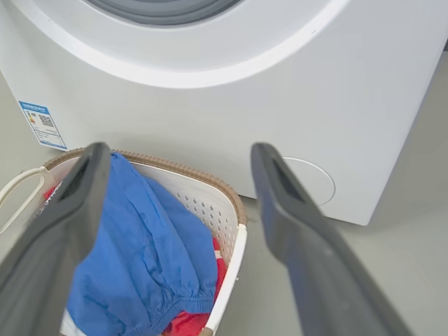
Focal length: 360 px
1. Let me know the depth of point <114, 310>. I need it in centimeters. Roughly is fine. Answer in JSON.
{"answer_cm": 43}
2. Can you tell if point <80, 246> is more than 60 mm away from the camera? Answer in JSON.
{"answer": true}
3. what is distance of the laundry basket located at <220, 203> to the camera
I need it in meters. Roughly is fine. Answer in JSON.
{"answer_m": 0.48}
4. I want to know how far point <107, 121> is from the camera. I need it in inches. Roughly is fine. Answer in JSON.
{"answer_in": 22}
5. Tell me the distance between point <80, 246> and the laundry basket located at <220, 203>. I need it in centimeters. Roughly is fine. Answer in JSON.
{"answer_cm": 40}
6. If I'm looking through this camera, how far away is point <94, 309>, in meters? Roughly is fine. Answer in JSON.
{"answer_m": 0.43}
